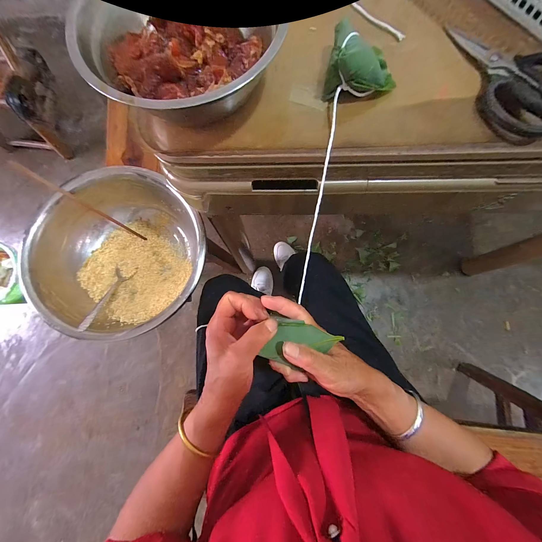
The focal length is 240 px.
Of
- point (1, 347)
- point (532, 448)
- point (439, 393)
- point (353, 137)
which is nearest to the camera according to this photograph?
point (353, 137)

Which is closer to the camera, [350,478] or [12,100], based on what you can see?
[350,478]

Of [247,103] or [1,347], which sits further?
[1,347]

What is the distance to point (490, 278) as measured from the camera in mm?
934

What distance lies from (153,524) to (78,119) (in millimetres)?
1675

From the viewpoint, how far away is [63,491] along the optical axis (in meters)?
0.92

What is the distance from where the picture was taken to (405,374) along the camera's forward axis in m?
0.94

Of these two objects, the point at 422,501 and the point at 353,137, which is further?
the point at 353,137

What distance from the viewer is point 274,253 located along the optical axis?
101.9 cm

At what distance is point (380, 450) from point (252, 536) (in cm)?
14.1

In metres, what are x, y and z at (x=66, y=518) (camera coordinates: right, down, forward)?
(-0.745, 0.902, 0.862)

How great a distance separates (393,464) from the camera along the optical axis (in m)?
0.22

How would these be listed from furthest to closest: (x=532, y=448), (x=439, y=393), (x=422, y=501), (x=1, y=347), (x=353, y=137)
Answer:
1. (x=1, y=347)
2. (x=439, y=393)
3. (x=532, y=448)
4. (x=353, y=137)
5. (x=422, y=501)

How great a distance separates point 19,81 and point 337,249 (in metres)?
1.43

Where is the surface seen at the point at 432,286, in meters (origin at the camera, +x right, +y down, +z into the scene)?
(0.671, 0.066, 0.982)

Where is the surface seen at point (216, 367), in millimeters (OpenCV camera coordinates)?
(-55, 97, 237)

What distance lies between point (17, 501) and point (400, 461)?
1549mm

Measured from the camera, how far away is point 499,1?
28.5 centimetres

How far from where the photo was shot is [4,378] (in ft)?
3.35

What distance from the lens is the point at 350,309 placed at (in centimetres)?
48.6

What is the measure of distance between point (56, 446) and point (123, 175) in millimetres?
1153

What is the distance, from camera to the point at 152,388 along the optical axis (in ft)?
3.23

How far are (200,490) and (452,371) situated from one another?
3.390 feet
